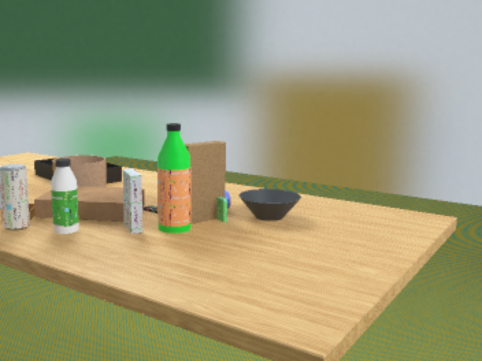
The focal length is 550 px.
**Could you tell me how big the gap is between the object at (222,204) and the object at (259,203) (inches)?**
1.4

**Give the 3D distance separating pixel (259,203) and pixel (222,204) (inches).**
3.3

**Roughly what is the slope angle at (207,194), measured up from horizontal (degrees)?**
90

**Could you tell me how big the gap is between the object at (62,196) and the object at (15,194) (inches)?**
2.3

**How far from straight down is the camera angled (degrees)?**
78

